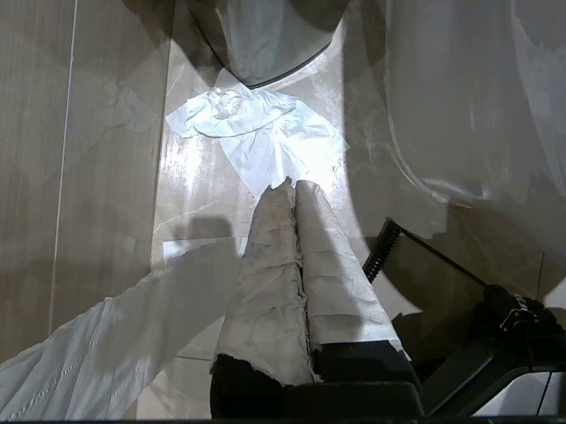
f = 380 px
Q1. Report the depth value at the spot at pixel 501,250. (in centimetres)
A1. Roughly 61.9 cm.

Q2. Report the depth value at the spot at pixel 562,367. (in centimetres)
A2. Roughly 37.3 cm.

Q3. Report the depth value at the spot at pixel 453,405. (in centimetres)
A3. Roughly 39.3 cm.

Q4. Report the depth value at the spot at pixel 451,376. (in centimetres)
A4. Roughly 41.9 cm.

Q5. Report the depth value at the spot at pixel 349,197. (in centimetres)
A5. Roughly 61.2 cm.

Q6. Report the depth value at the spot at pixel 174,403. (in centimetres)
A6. Roughly 61.1 cm.

